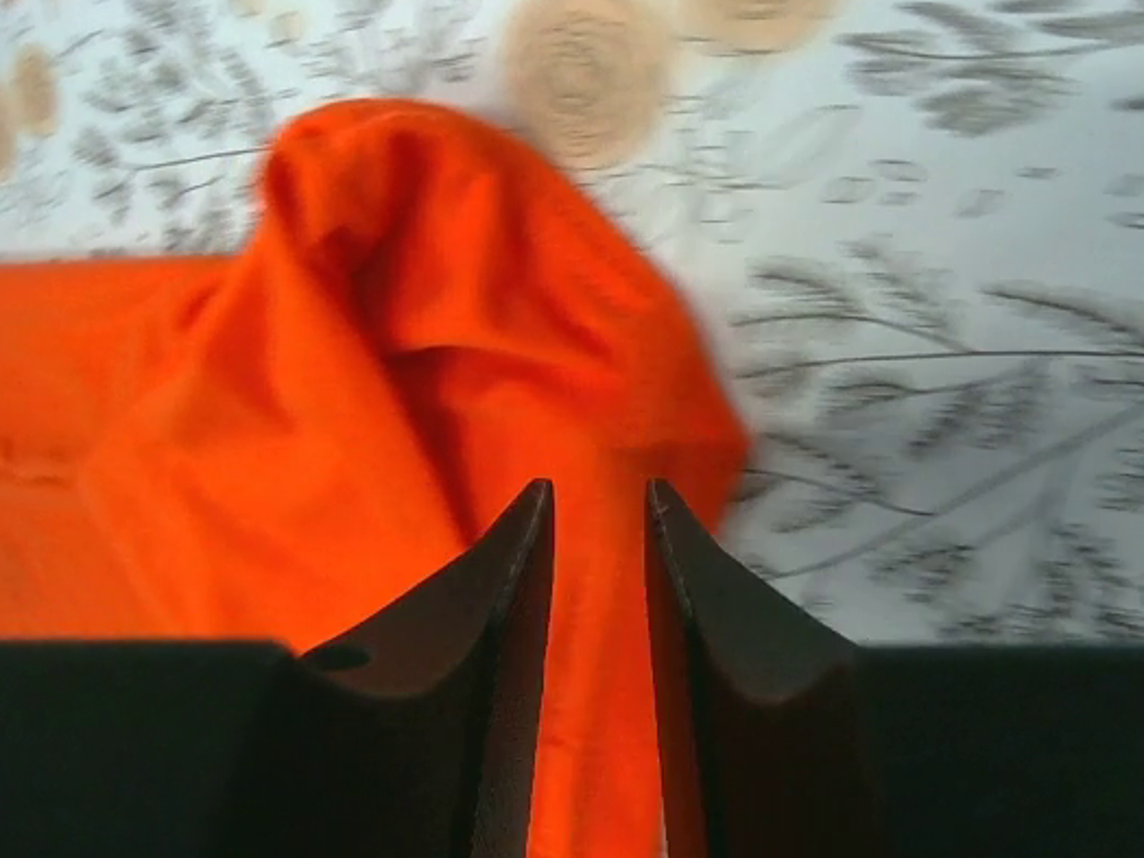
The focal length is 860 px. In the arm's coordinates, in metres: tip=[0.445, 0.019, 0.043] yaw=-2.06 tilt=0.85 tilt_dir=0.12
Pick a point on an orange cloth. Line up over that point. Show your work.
Orange cloth: pixel (247, 444)
Where the gripper would land: (655, 468)
Gap right in the picture ≈ -0.128 m
Gap up in the picture ≈ -0.015 m (as if seen from straight overhead; perspective puts the point's pixel above the landing spot)
Picture right, in the arm's axes = (cos(yaw), sin(yaw)) = (cos(-2.06), sin(-2.06)) = (-0.470, -0.883)
Picture up, in the arm's axes = (-sin(yaw), cos(yaw)) = (0.883, -0.470)
Move = gap right × picture right + gap up × picture up = -0.128 × (-0.470, -0.883) + (-0.015) × (0.883, -0.470) = (0.047, 0.120) m
Goal = tip + move = (0.445, 0.019) + (0.047, 0.120) = (0.492, 0.139) m
Distance to move = √(0.047² + 0.120²) = 0.129 m
Already lined up (within 0.02 m)? 0.129 ≥ 0.02, so no
